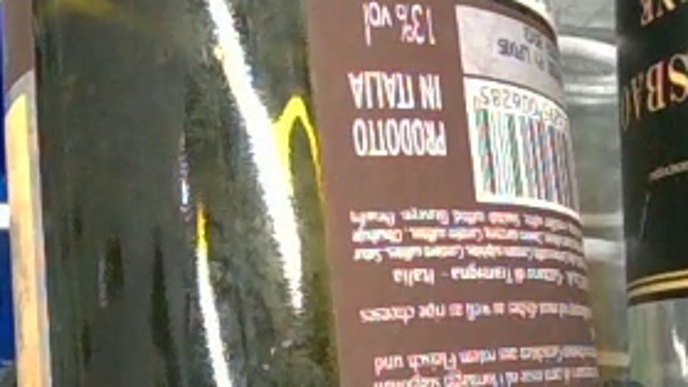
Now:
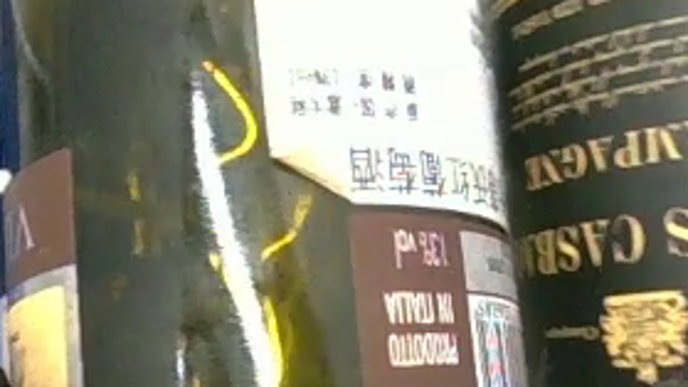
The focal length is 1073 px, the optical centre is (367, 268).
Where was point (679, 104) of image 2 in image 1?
out of view
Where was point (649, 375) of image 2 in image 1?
out of view
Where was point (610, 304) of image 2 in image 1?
out of view
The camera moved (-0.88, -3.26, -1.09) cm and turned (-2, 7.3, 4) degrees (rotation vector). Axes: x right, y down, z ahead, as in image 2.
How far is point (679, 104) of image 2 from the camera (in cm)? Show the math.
In image 1: out of view, so can't triangulate
Estimated depth ≈ 15.8 cm
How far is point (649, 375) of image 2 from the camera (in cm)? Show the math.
In image 1: out of view, so can't triangulate
Estimated depth ≈ 15.9 cm
